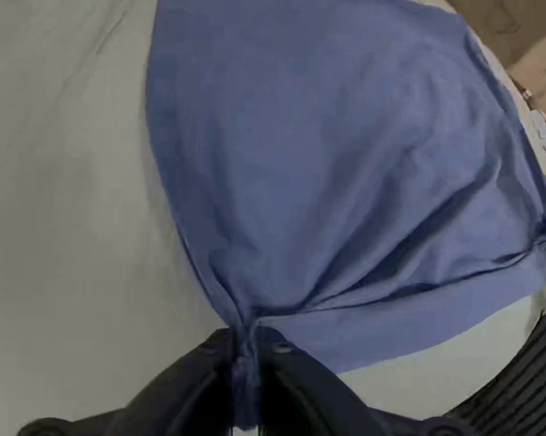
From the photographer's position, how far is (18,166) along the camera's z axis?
0.366ft

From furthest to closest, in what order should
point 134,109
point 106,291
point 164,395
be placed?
point 134,109 → point 106,291 → point 164,395

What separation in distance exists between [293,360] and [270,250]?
78 millimetres

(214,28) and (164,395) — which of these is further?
(214,28)

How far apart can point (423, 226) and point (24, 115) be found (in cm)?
29.0

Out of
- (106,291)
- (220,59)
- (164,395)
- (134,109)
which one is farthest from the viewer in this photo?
(220,59)

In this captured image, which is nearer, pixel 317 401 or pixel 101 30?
pixel 317 401

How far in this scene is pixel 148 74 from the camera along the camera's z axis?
0.513 feet

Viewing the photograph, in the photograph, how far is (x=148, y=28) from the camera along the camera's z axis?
17.0 centimetres

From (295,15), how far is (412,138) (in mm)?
143

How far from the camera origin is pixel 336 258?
16.3 cm

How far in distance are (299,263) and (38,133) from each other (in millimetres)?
183

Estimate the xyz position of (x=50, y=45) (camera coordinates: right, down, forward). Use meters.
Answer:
(-0.178, -0.145, 0.140)

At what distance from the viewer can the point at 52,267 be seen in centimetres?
10.8

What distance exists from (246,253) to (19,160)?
0.152 metres

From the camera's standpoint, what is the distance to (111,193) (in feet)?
0.425

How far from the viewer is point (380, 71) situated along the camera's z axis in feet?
0.639

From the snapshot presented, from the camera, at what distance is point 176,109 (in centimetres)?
15.3

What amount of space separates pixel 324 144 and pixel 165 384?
0.160 m

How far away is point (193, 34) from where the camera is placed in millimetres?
175

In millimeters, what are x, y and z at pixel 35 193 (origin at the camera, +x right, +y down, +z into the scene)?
(-132, -14, 112)

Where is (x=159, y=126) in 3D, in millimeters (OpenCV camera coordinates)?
(-68, -56, 148)

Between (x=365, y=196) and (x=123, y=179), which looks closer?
(x=123, y=179)
